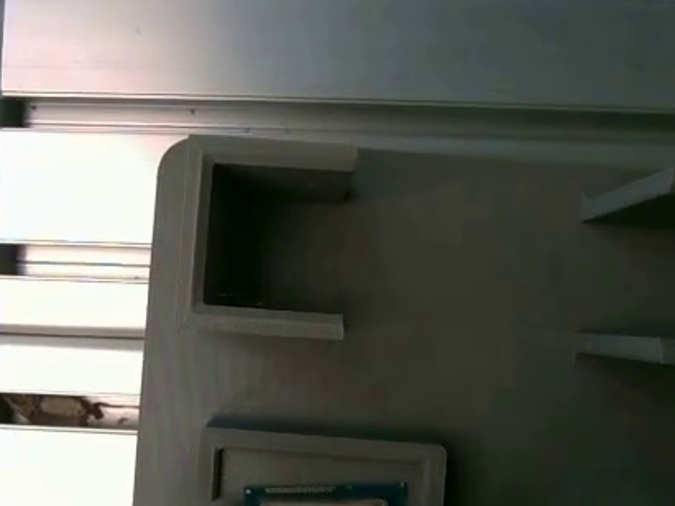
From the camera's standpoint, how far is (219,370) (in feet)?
0.527

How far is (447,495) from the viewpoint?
162 millimetres

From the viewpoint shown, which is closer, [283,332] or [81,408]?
[283,332]

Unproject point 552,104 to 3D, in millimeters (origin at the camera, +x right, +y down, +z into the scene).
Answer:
(56, -39, 179)

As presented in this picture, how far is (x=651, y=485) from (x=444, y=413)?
5.5 centimetres

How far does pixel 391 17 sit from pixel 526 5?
0.036m

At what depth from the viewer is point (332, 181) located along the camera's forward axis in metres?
0.143

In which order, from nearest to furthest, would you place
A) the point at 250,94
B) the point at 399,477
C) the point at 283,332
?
the point at 283,332
the point at 399,477
the point at 250,94

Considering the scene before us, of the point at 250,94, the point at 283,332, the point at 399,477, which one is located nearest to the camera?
the point at 283,332

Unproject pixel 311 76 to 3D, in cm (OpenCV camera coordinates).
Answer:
(-0.7, -4.7, 17.6)

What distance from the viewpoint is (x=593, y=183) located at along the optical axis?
17.2 cm

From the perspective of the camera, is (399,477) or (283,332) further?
(399,477)

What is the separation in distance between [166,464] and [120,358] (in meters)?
0.031

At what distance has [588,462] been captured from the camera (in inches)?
6.53

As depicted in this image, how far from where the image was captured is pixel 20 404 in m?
0.166

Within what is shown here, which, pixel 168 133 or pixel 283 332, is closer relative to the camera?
pixel 283 332

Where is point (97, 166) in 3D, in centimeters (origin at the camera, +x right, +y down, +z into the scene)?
(-6.4, -2.3, 17.0)

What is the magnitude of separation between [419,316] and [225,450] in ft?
0.191

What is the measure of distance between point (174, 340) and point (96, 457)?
4.0cm

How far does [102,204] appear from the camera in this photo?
0.556 ft

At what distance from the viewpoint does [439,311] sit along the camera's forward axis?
0.544 ft

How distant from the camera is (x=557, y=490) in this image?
0.165 metres

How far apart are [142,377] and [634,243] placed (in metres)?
0.131
